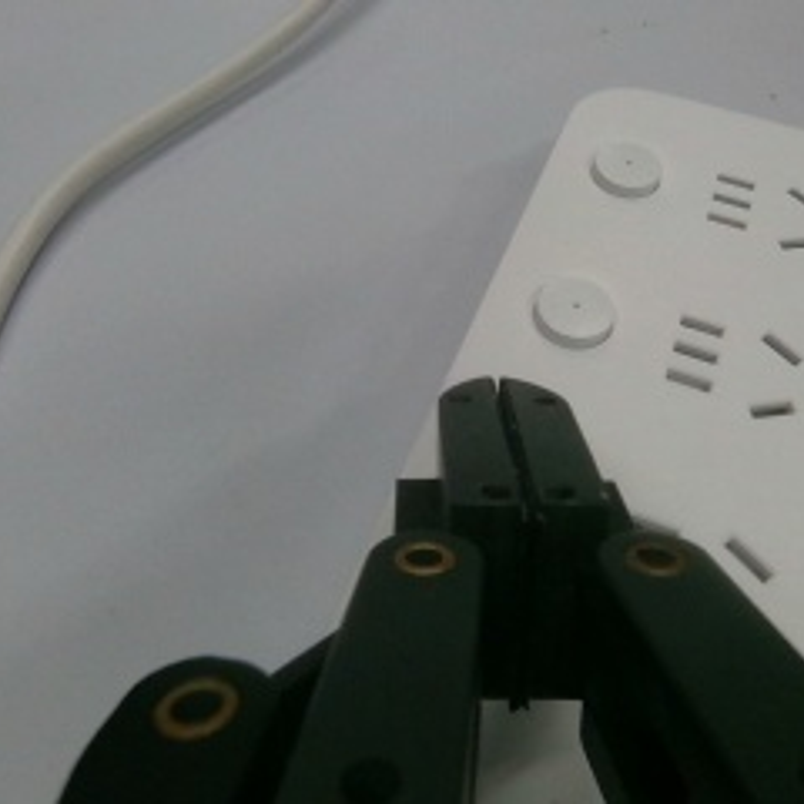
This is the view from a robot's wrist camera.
1. Looking at this image, is the round button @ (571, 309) narrow enough for a gripper whose fingers open to 2.5 cm? Yes or no?
yes
2. For the round button @ (571, 309) to reach the location of the power strip @ (675, 299), what distances along the camera's left/right, up/down and forward/back are needed? Measure in cm. Count right and up and forward as positive.
2.0, 0.2, 0.4
